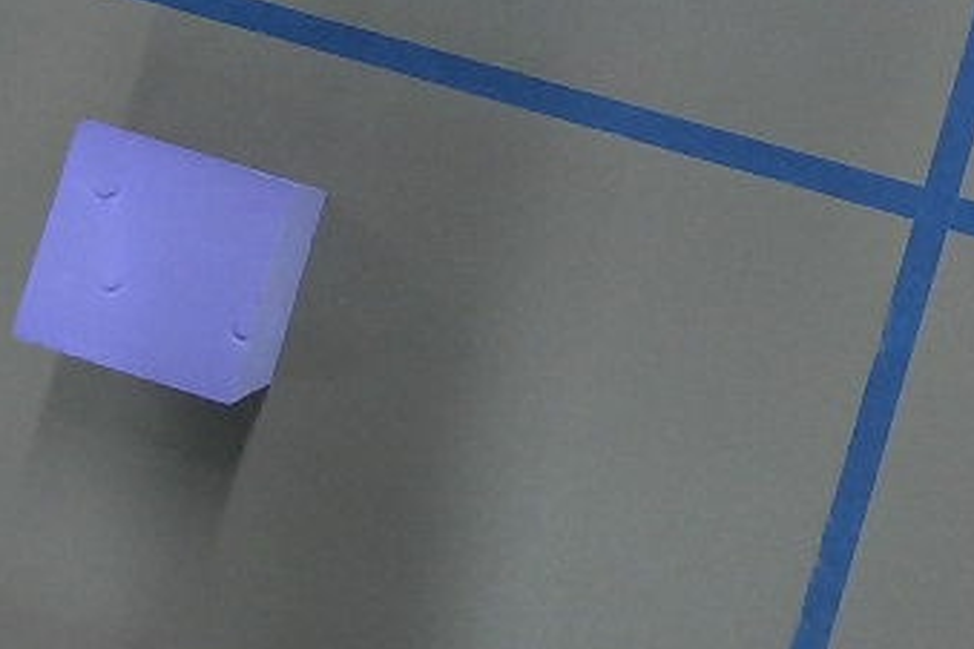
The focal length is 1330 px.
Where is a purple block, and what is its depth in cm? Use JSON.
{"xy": [168, 259], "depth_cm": 34.6}
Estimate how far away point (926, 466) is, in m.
0.388
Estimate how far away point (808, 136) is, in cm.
39.7
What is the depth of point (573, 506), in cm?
39.5
